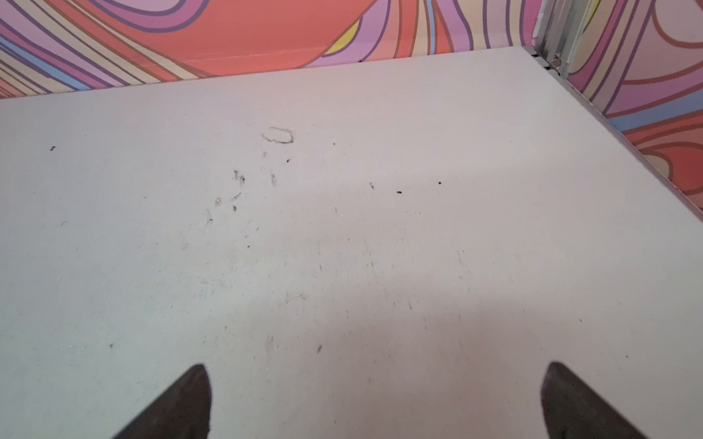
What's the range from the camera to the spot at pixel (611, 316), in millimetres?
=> 182 mm.
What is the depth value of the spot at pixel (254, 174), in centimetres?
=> 27.0 cm.
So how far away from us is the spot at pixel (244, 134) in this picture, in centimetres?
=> 30.2 cm.
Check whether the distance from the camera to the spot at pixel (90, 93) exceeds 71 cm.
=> No.
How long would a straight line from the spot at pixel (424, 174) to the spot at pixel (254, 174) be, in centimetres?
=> 12.9 cm.
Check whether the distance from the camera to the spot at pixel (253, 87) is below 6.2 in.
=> No.
